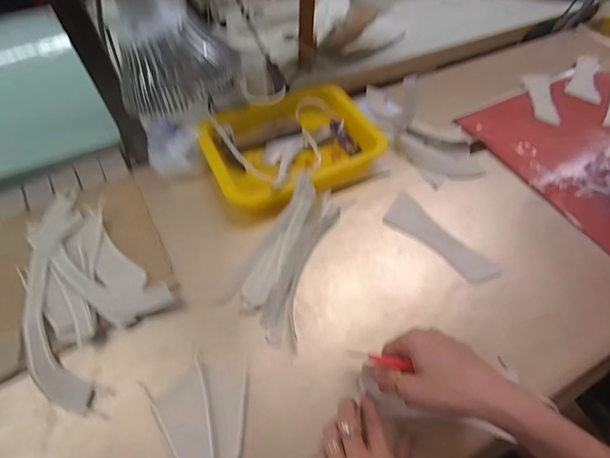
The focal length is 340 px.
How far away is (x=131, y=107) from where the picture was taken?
0.24 meters

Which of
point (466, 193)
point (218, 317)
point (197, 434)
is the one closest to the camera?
point (197, 434)

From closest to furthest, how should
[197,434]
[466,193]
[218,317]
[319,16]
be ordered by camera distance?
1. [197,434]
2. [218,317]
3. [466,193]
4. [319,16]

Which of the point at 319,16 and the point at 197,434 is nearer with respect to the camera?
the point at 197,434

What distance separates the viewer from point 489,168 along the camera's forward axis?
1.698ft

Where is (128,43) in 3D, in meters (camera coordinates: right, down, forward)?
(-0.117, -0.122, 0.221)

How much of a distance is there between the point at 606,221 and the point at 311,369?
0.45 meters

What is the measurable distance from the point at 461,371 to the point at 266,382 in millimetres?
191

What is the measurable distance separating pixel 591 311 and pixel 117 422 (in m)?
0.53

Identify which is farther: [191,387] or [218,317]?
[218,317]

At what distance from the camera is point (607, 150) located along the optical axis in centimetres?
53.5

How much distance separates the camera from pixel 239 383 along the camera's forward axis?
0.35 metres

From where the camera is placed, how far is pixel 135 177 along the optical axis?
50.0cm

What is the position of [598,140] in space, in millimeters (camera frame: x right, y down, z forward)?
(478, -144, 546)

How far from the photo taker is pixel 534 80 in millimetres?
631

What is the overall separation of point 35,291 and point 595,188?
0.77 meters

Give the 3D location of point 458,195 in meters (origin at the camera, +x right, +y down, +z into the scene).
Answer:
(0.225, -0.049, 0.489)

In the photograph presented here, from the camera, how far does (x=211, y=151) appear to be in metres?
0.49

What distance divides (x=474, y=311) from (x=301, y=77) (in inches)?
18.03

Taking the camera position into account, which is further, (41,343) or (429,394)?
(41,343)

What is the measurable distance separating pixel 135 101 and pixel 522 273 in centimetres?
45.7

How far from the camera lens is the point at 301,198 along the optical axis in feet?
1.47

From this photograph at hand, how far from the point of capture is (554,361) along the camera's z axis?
1.177 ft
